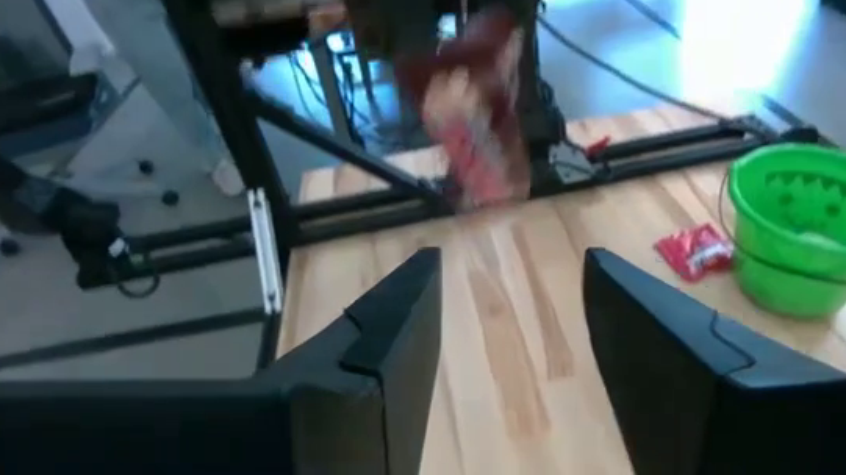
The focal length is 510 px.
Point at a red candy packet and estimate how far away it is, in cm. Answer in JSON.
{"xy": [696, 253], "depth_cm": 61.6}
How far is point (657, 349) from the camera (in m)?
0.076
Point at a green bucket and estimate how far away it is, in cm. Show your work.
Location: (832, 216)
Edges: (829, 149), (829, 313)
Apparent span = 313 - 149 = 164 px
Physical span ~ 17.4 cm
Depth = focal length * physical span / apparent span = 510 * 17.4 / 164 = 54.1 cm
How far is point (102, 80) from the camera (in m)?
1.914
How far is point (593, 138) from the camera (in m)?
0.856
